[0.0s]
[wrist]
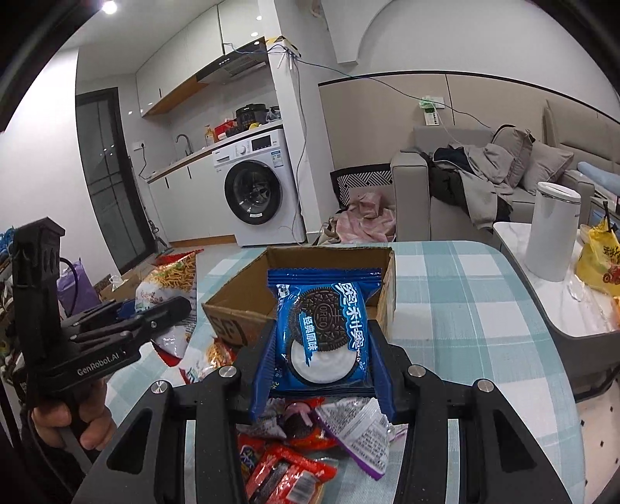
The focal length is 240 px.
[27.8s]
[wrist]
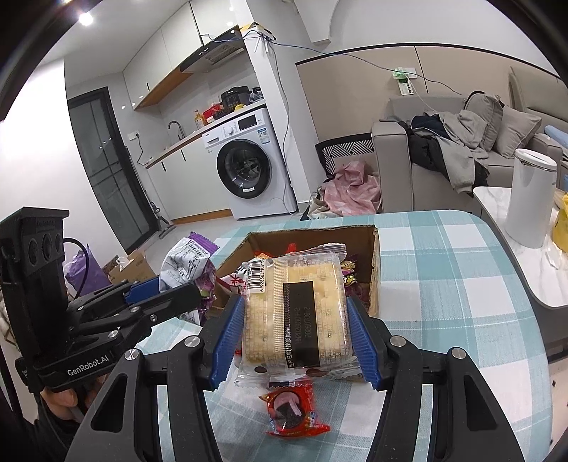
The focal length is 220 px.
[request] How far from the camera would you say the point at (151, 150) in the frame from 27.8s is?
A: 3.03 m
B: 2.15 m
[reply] B
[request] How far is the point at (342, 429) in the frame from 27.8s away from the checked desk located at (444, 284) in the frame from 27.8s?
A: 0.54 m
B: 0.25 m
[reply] B
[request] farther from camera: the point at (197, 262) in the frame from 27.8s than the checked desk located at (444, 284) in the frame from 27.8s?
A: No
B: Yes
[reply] A
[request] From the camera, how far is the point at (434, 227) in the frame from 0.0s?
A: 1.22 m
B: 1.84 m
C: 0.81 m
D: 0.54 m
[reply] A
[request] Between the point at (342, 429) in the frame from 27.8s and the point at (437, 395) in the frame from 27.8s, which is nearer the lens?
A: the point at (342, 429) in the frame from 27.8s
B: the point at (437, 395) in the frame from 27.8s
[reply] B
